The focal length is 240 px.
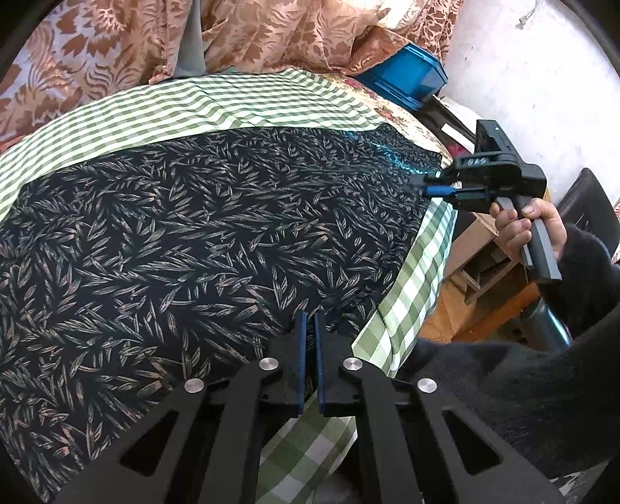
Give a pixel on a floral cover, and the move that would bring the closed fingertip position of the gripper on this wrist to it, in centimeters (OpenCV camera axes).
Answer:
(391, 110), offset (24.9, -48.7, 46.7)

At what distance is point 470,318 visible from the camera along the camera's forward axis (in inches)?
43.94

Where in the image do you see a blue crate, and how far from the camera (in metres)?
[403,77], 0.625 metres

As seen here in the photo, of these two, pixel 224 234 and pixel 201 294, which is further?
pixel 224 234

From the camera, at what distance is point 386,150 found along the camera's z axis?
340 mm

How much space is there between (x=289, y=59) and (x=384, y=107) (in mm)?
320

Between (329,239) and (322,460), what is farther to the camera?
(329,239)

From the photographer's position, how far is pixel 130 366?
0.081 m

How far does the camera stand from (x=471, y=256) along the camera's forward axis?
2.709 ft

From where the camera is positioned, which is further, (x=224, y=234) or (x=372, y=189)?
(x=372, y=189)

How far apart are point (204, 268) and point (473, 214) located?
87.2 cm

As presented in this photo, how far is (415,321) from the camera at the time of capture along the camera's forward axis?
182 mm

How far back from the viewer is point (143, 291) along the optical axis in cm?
10.6

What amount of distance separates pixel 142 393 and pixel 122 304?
0.158 ft

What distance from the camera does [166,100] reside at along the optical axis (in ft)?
0.860

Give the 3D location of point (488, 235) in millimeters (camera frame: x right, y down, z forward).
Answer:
(661, -89, 706)

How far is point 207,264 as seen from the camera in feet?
0.423

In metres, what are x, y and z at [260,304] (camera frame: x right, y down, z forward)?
(-0.027, 0.024, 0.126)

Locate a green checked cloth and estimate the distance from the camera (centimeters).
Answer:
(174,104), 26.3 centimeters

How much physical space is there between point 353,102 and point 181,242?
62.6 cm
